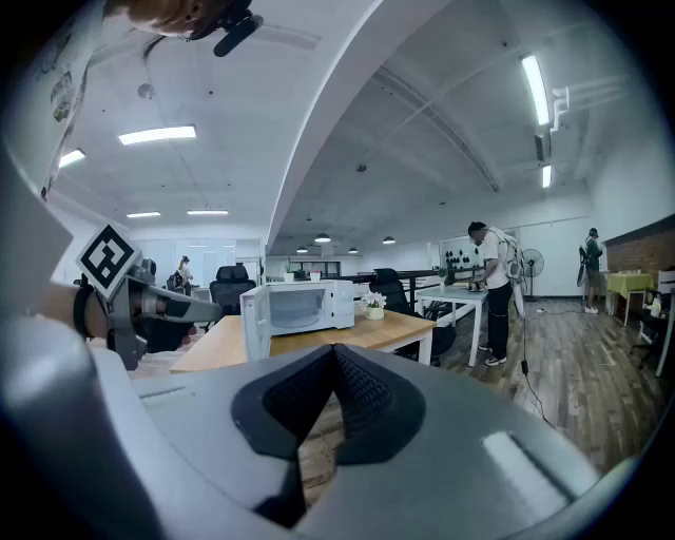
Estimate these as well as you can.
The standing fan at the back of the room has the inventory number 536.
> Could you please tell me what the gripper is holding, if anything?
The gripper isn't holding anything.
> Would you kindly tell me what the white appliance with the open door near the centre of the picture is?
It is a microwave.
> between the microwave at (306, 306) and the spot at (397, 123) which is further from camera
The spot at (397, 123).
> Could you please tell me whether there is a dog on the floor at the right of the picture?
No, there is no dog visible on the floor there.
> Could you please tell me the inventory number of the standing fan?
The standing fan's inventory number is 536.
